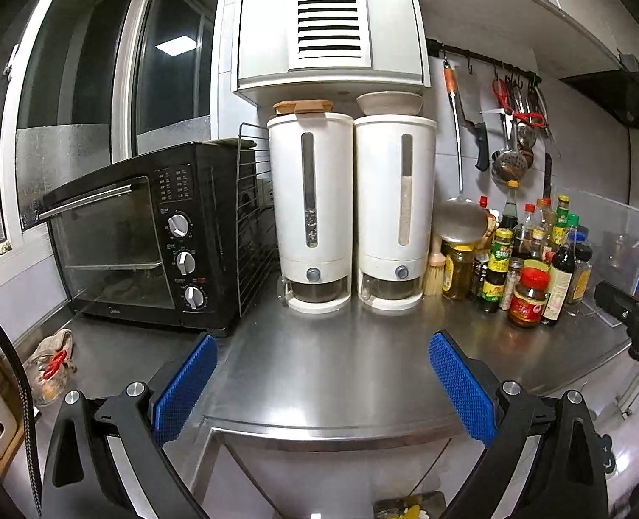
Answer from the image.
[INFO] estimated depth of the spot at pixel [503, 222]: 55.6 cm
[INFO] the spot at pixel [369, 138] range from camera: 43.6 cm
[INFO] the spot at pixel [264, 250]–the spot at pixel [113, 295] distance: 43.5 cm
